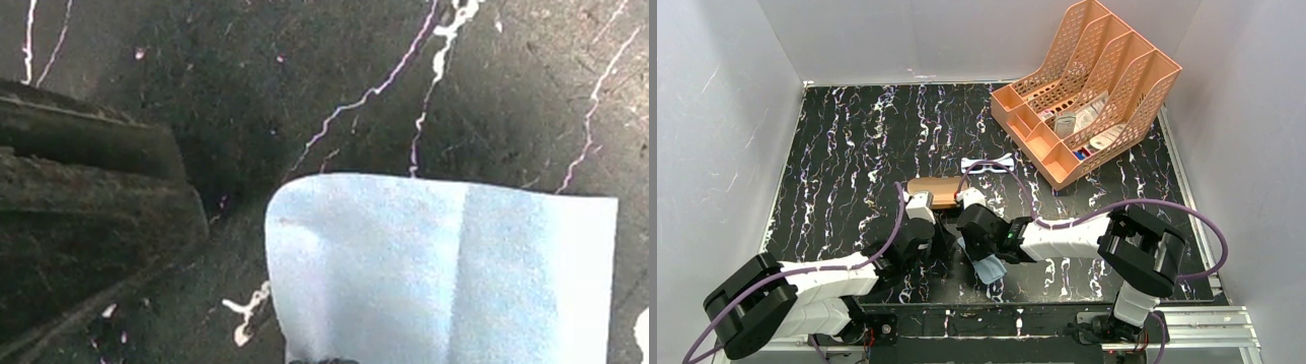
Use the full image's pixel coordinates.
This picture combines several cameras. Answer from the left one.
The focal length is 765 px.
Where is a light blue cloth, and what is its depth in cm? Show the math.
Location: (473, 300)
Edge pixels: (277, 317), (606, 342)
Span in the image = √((606 − 277)² + (342 − 317)²) = 330 px
Physical span ≈ 6.3 cm
Distance = focal length × physical span ÷ span in the image = 765 × 6.3 ÷ 330 = 14.6 cm
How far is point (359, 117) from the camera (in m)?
0.14
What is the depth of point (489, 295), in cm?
14.5
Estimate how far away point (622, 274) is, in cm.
13.9
